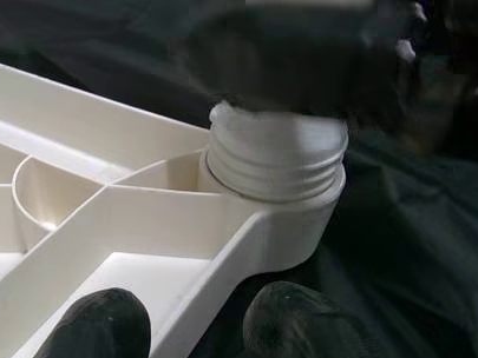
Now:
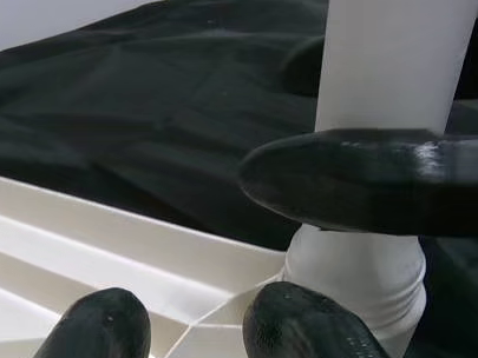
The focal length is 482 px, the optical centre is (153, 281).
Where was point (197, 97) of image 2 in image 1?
[159, 5]
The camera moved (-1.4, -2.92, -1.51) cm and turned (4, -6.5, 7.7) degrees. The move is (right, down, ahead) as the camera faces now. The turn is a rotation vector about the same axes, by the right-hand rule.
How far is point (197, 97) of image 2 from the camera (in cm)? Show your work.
In image 1: (159, 5)
Lens distortion: small
Without the rotation = (159, 5) rotated by (-4, 6.5, -7.7) degrees = (179, 45)
Disparity in y = 45 − 97 = -52 px
Pixels from centre = 45 − 281 = -236 px
Depth = (focal length × move down − pixels from centre × move ahead) / disparity = (482 × (-2.92) − (-236) × (-1.51)) / (-52) = (-1407.44 − 356.36) / (-52) = -1763.8 / (-52) = 33.9 cm
